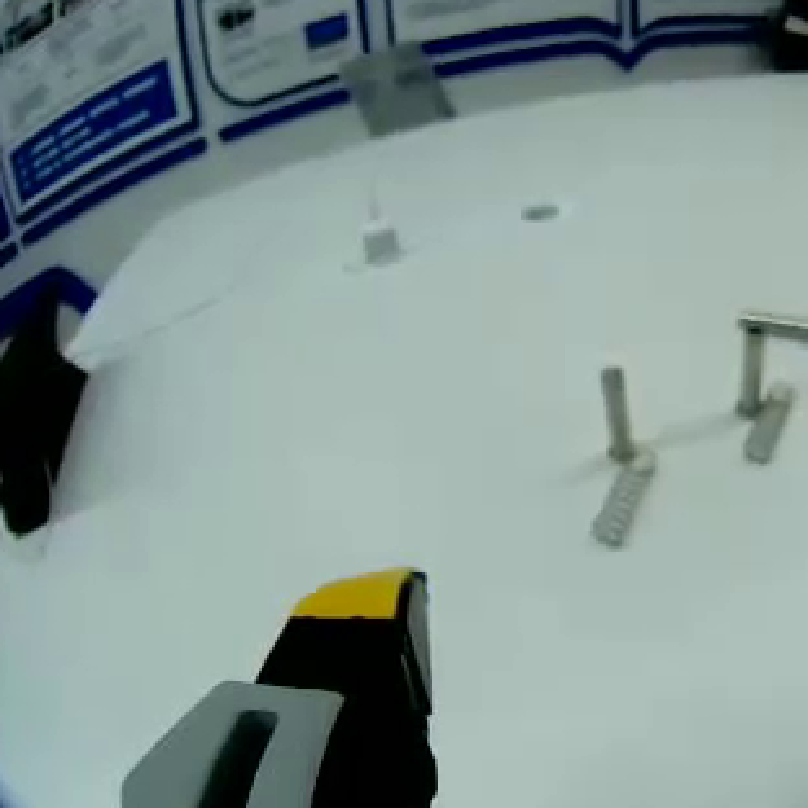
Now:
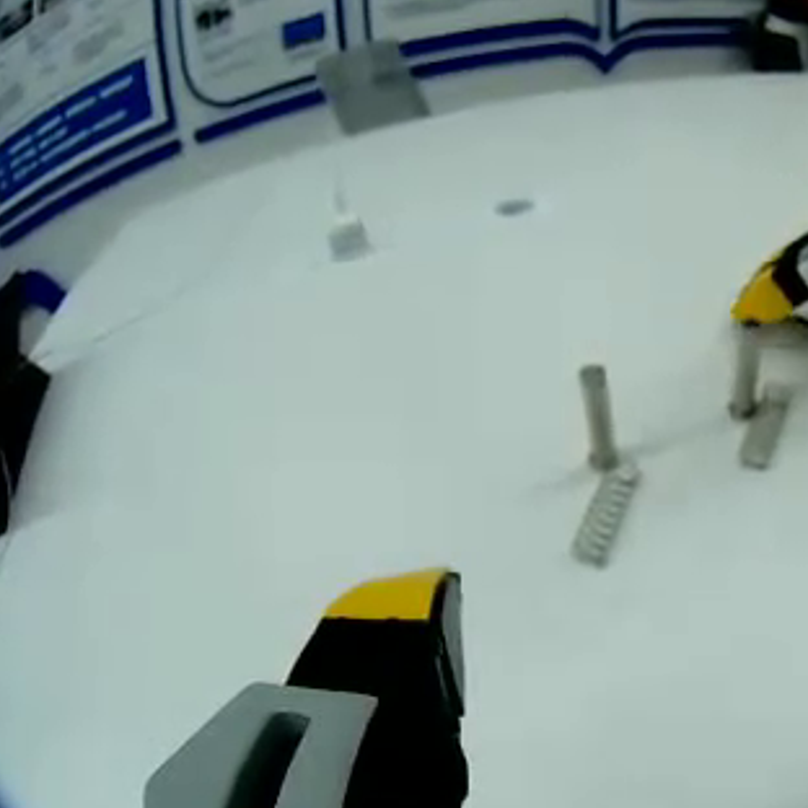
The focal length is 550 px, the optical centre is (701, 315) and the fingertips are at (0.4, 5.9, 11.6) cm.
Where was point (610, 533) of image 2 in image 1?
[627, 519]
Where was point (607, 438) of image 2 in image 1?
[625, 434]
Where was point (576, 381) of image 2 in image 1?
[596, 383]
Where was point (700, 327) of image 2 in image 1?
[710, 329]
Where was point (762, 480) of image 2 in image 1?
[769, 471]
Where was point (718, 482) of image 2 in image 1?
[728, 473]
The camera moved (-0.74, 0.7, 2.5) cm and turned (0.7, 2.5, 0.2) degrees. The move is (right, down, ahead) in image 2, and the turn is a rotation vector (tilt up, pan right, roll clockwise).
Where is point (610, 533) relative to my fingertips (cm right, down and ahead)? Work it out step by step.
Match in image 1: (627, 519)
Lens distortion: small
Corrected for the turn = (627, 519) rotated by (-0.7, -2.5, -0.2) degrees = (603, 528)
Shift in x = 603 − 610 = -7 px, too small to triangulate
Depth ≈ 22.6 cm
Right of the camera ≈ -4.0 cm
Down from the camera ≈ 9.6 cm
From the fingertips = (right, down, depth) − fingertips = (-4.0, 9.6, 22.6) − (0.4, 5.9, 11.6) = (-4.4, 3.7, 11.0) cm
Between the fingers? no
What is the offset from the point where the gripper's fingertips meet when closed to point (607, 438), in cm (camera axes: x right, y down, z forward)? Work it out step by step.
Match in image 1: (625, 434)
Lens distortion: small
Corrected for the turn = (625, 434) rotated by (-0.7, -2.5, -0.2) degrees = (601, 442)
Shift in x = 601 − 607 = -6 px, too small to triangulate
Depth ≈ 25.3 cm
Right of the camera ≈ -4.4 cm
Down from the camera ≈ 5.8 cm
From the fingertips = (right, down, depth) − fingertips = (-4.4, 5.8, 25.3) − (0.4, 5.9, 11.6) = (-4.8, -0.1, 13.7) cm
Between the fingers? no
